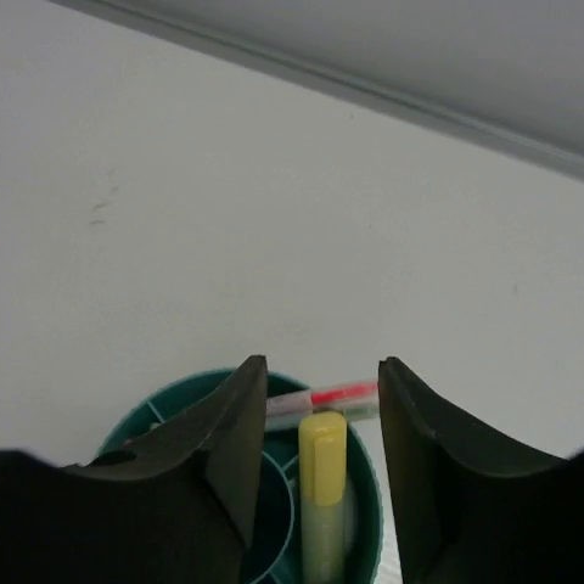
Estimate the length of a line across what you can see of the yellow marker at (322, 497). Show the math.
True size ≈ 2.0 cm
Endpoints: (301, 497), (342, 497)
Apparent size = 342 − 301 = 41 px
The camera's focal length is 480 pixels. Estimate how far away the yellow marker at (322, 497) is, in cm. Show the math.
Depth = focal length × true size ÷ apparent size = 480 × 2.0 ÷ 41 = 23.4 cm
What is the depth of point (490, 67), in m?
0.49
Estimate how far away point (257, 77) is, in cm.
50.2
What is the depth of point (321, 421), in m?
0.23
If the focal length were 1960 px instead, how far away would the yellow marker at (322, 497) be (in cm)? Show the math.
Depth = focal length × true size ÷ apparent size = 1960 × 2.0 ÷ 41 = 95.6 cm
